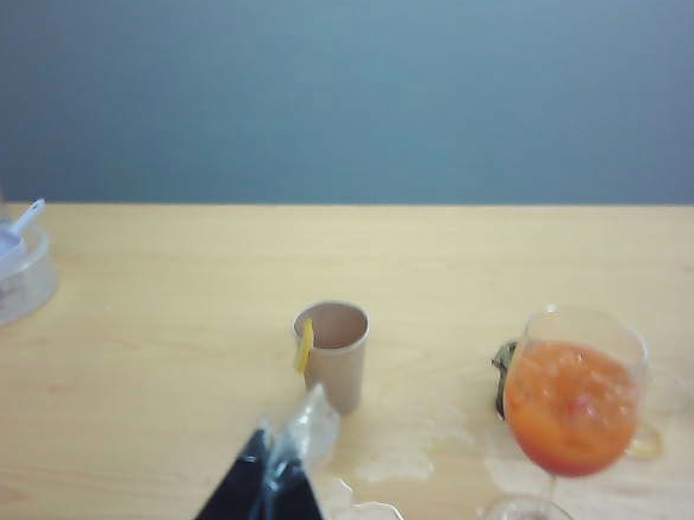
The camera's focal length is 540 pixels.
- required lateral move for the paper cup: Right
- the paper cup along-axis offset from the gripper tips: 0.299 m
